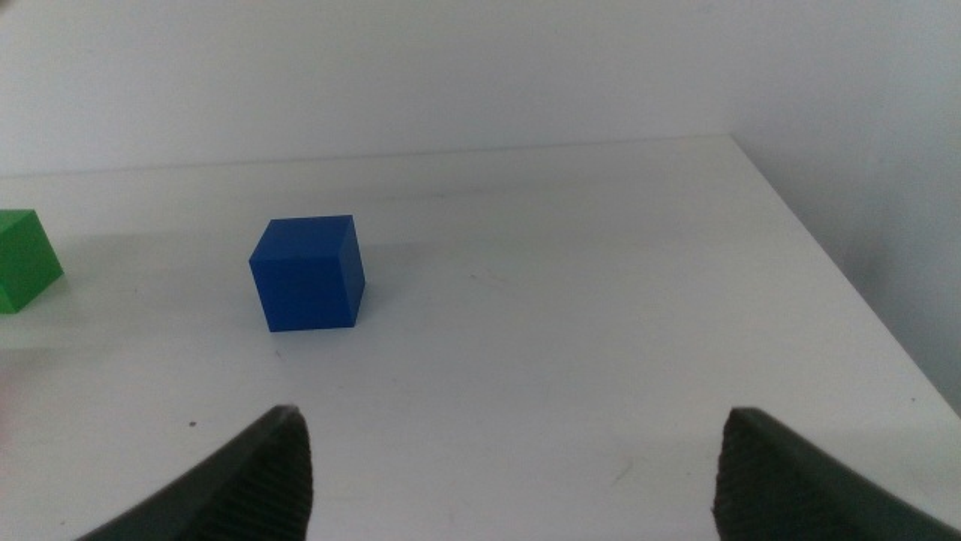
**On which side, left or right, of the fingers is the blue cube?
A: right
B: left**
B: left

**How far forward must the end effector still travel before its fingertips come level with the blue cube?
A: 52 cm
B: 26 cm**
B: 26 cm

